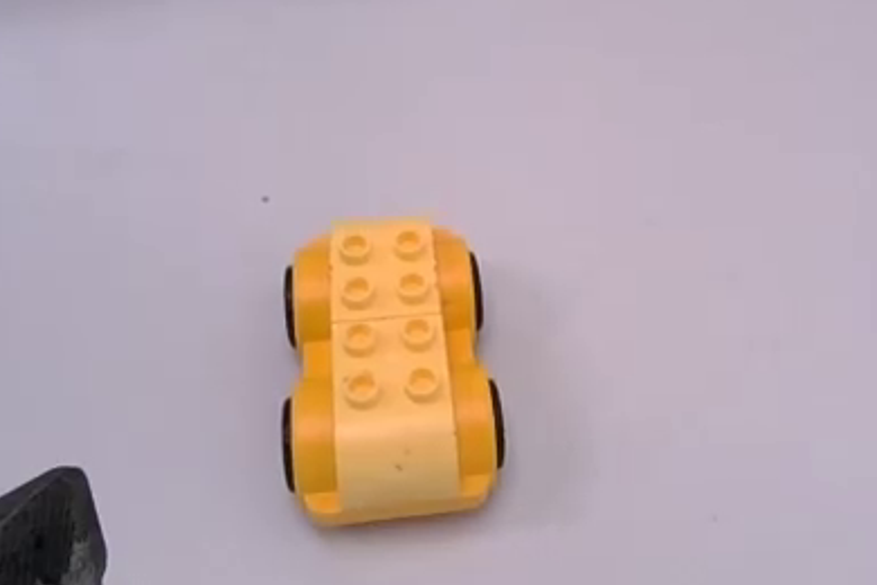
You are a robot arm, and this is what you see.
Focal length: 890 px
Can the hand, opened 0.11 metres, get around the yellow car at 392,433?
Yes
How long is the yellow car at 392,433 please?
Roughly 8.7 centimetres
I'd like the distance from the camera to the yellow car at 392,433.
Roughly 23.1 centimetres
